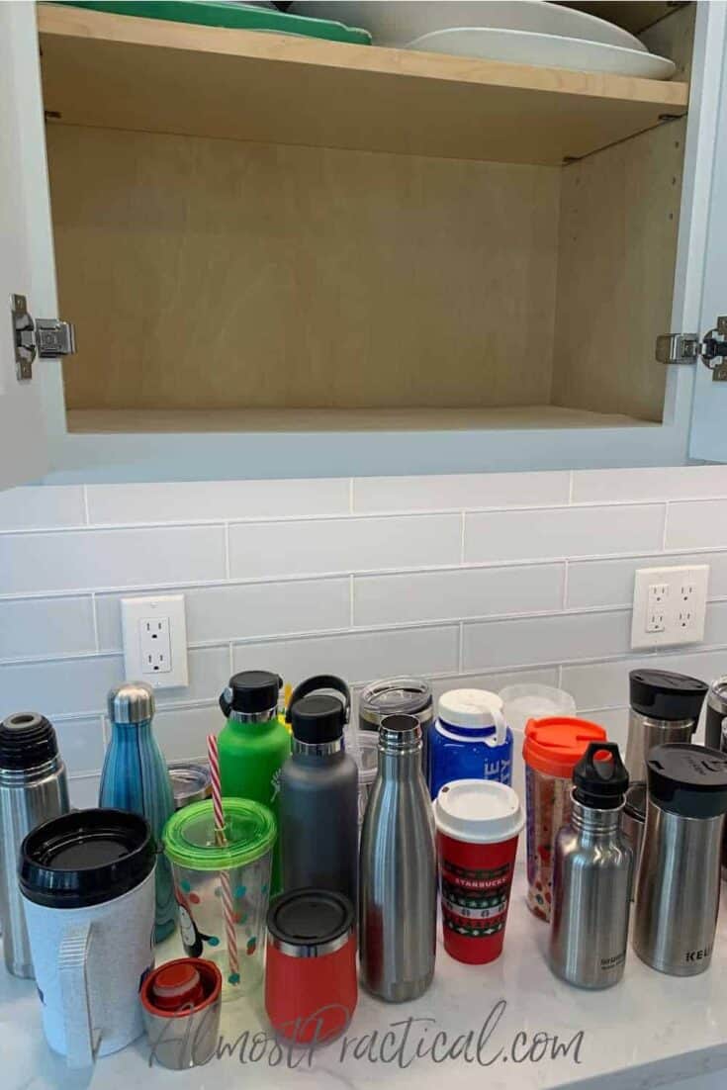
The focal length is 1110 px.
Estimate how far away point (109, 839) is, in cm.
95.5
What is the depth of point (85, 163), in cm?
113.7
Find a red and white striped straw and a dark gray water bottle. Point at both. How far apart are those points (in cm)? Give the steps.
Red and white striped straw: at (223, 844), depth ~ 97.0 cm
Dark gray water bottle: at (320, 791), depth ~ 97.7 cm
Offset across the image ~ 9.6 cm
Depth offset = 97.7 - 97.0 = 0.7 cm
Distance = sqrt(offset across the image**2 + depth offset**2) = sqrt(9.6**2 + 0.7**2) = 9.6 cm
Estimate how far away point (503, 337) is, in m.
1.300
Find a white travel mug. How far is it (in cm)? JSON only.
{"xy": [89, 928], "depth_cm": 89.0}
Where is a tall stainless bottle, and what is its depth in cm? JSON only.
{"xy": [399, 869], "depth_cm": 95.6}
